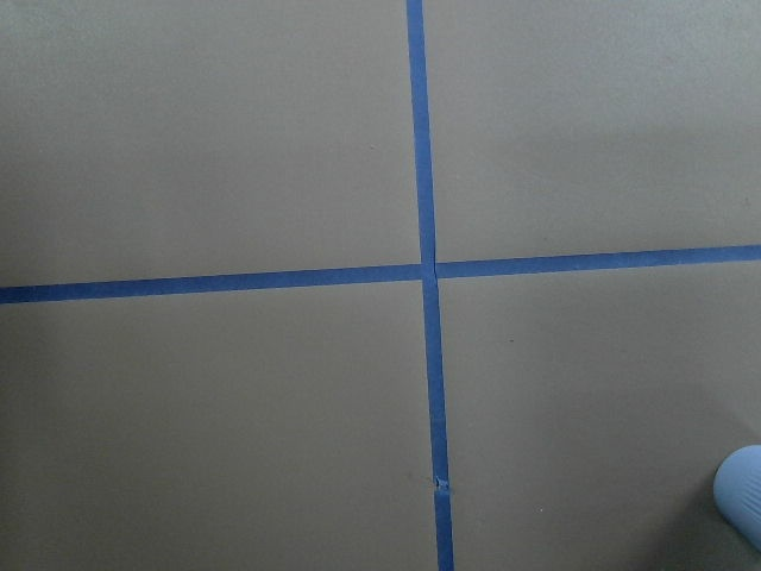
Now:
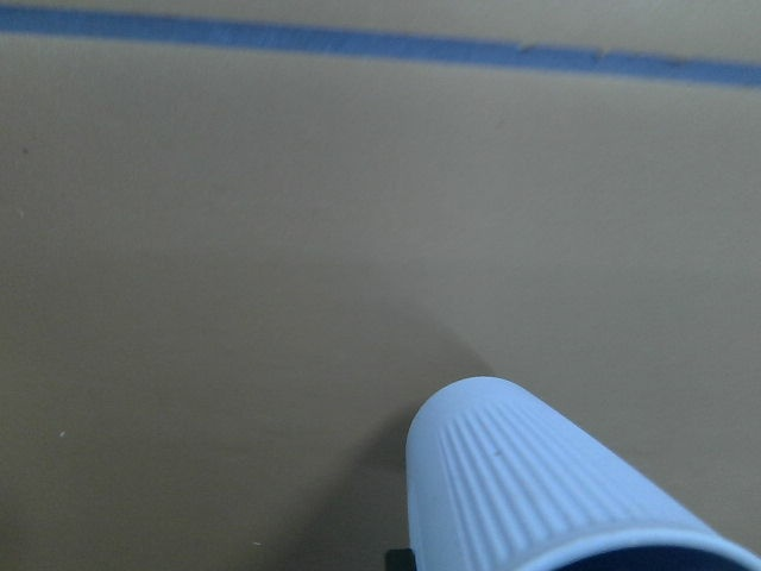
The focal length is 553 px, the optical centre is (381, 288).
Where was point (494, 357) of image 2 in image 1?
out of view
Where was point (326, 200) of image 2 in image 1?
[689, 350]
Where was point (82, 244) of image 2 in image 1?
[548, 393]
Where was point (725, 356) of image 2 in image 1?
out of view
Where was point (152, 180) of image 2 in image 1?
[586, 350]
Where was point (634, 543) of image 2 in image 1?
out of view
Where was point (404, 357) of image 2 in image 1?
[745, 442]
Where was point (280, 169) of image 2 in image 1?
[660, 335]
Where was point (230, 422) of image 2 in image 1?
[641, 495]
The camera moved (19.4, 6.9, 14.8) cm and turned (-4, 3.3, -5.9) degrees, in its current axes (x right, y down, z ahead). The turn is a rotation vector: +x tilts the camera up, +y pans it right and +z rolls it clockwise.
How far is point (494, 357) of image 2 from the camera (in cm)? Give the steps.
In image 1: out of view, so can't triangulate
Estimated depth ≈ 23.0 cm
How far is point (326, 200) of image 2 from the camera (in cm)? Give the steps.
In image 1: (689, 350)
Lens distortion: small
Without the rotation = (689, 350) rotated by (4, -3.3, 5.9) degrees = (641, 339)
Parallax in x = 641 - 326 = 315 px
Pixels from centre = 641 - 381 = 260 px
Depth = (focal length × move right - pixels from centre × move ahead) / parallax = (553 × 19.4 - 260 × 14.8) / 315 = (10728.2 - 3848) / 315 = 6880.2 / 315 = 21.8 cm
